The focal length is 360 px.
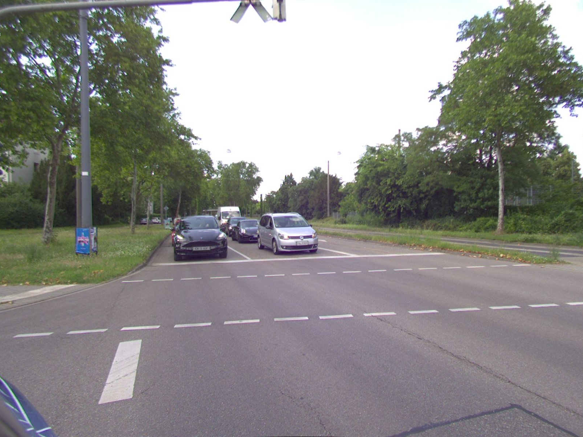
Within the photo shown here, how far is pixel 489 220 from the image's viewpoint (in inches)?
1080

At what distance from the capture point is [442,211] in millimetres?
33593

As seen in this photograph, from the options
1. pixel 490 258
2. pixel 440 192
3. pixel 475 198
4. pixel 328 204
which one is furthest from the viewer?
pixel 328 204

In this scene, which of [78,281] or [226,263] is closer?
[78,281]

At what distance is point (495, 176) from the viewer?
28160 mm

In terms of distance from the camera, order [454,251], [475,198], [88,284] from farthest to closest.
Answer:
[475,198] → [454,251] → [88,284]

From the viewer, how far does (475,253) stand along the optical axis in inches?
487

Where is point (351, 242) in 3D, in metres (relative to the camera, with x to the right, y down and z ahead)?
(3.36, 1.30, 20.33)

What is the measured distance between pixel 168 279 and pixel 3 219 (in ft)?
125

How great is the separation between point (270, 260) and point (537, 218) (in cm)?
2194

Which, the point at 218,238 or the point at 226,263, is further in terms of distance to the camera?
the point at 218,238

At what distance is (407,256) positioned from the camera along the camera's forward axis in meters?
12.7

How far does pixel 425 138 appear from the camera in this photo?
29.7m

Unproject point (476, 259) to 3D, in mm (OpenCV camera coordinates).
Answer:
(5941, 1269, 11493)

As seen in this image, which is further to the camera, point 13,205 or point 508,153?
point 13,205

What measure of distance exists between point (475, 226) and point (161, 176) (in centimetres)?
3126

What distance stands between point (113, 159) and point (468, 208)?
26.3m

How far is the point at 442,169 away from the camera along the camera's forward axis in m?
33.4

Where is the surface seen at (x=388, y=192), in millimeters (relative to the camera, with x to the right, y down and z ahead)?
(9052, -2344, 33575)

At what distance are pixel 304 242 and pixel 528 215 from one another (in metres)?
23.9

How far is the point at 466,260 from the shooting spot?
36.8ft

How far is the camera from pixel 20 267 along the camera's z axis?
11.7 metres

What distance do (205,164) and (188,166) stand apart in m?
2.04
